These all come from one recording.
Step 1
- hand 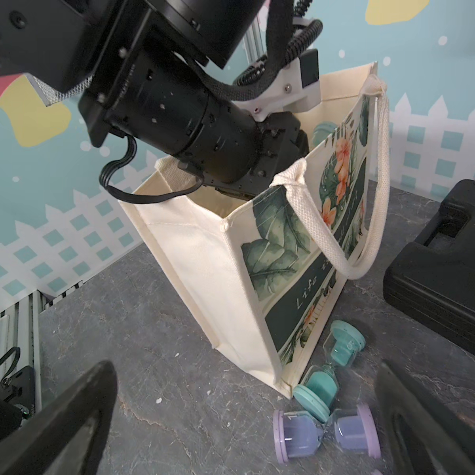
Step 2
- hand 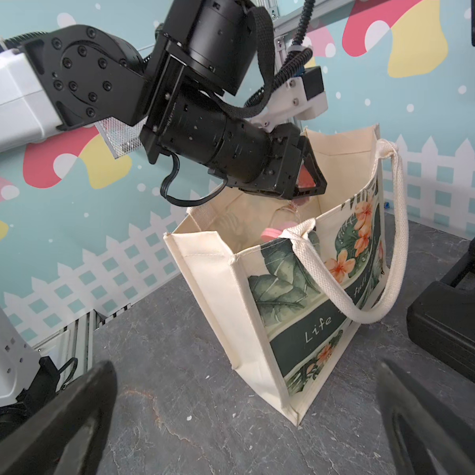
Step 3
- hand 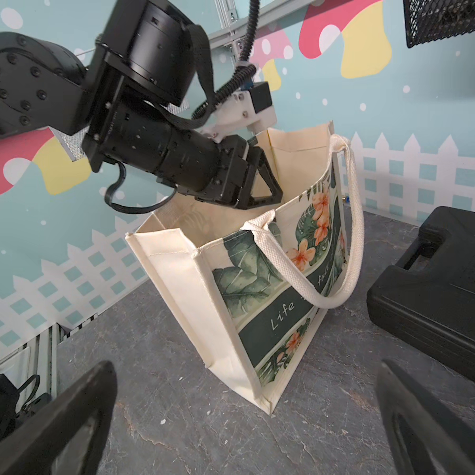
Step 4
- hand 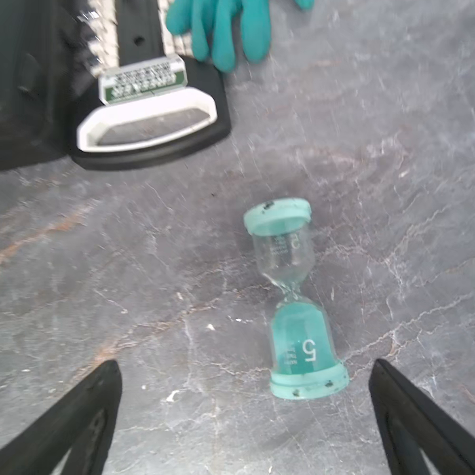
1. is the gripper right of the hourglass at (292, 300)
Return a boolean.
False
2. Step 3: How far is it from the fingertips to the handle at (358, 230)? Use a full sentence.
The gap from the gripper tips to the handle at (358, 230) is around 298 mm.
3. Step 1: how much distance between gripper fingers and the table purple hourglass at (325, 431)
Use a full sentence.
The straight-line distance between the gripper tips and the table purple hourglass at (325, 431) is 266 mm.
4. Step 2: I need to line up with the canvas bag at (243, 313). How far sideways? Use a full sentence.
For the fingers to line up with the canvas bag at (243, 313), the hand should shift 5 mm to the left.
